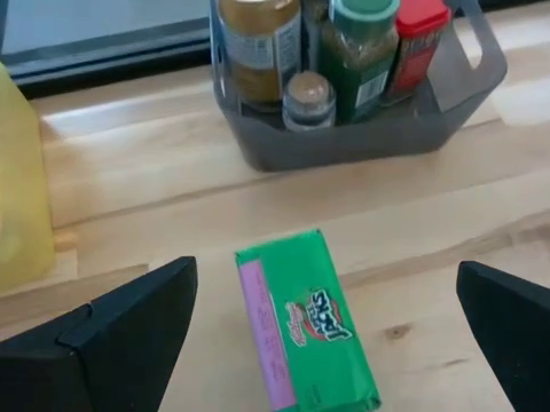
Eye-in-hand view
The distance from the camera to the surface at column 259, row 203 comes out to 30.0 centimeters.
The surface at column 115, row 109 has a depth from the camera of 34.9 centimeters.
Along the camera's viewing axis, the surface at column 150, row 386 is 8.3 centimeters out.
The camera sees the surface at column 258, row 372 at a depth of 24.8 centimeters.
